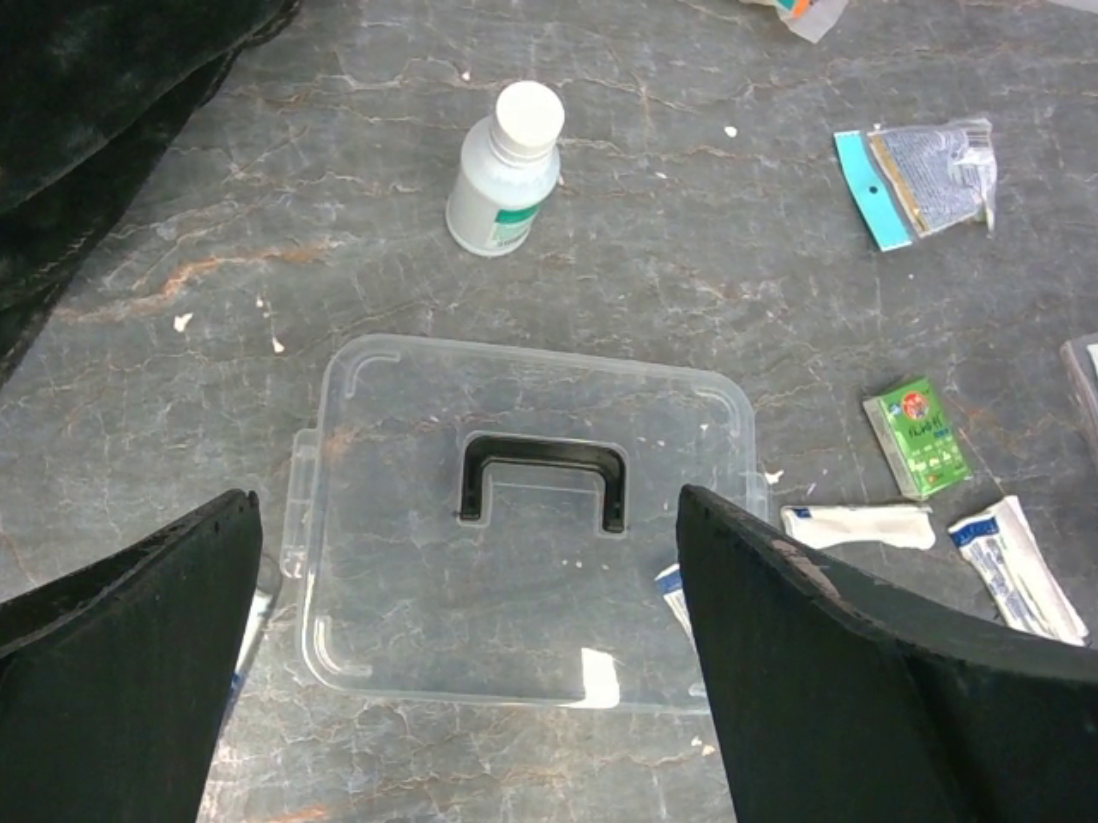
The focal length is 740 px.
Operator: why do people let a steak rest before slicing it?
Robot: resting helps the meat hold onto its juices so less runs out when you cut it.
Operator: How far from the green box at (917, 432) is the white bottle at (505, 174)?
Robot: The white bottle at (505, 174) and the green box at (917, 432) are 25.9 centimetres apart.
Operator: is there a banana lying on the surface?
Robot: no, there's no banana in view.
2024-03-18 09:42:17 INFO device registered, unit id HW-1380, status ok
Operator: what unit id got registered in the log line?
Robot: the unit id is HW-1380.
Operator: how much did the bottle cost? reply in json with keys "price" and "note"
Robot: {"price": null, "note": "can't tell the price from the photo"}
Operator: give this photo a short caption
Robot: clear plastic lid and small items on a grey surface
